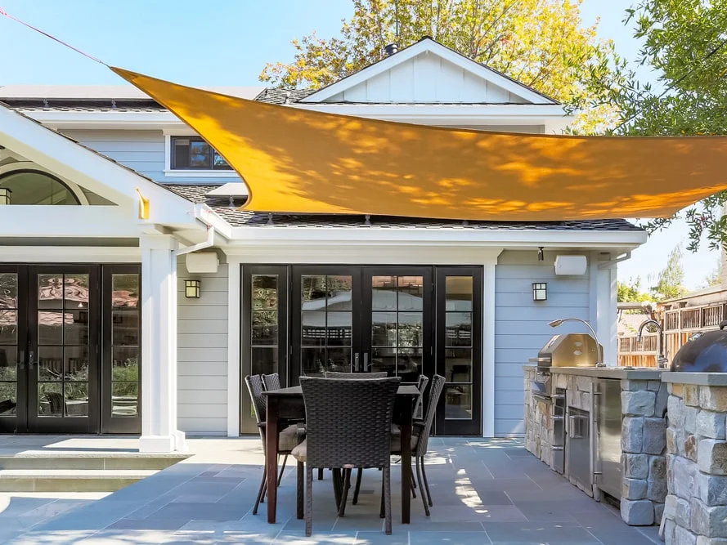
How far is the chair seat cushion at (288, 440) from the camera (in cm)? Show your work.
Endpoints: (289, 425), (289, 452)
Real span ~ 17.8 cm
Span in pixels = 452 - 425 = 27 px
Focal length ~ 750 px
Distance = focal length * real span / span in pixels = 750 * 17.8 / 27 = 494.4 cm
